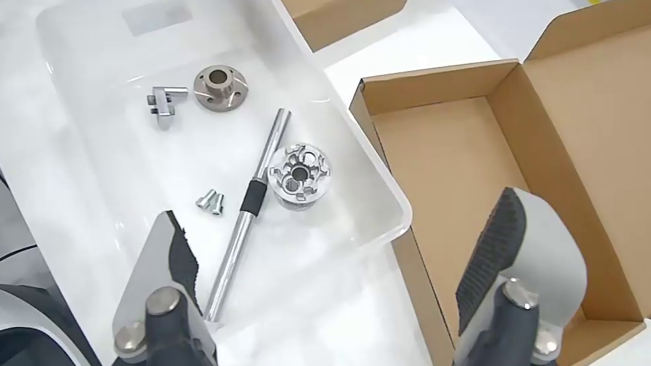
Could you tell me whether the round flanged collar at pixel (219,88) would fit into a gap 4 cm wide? no
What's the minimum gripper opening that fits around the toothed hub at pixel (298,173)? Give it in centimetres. about 5.5 cm
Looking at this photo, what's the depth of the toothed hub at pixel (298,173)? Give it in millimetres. about 294 mm
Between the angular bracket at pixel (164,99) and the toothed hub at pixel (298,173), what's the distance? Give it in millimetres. about 165 mm
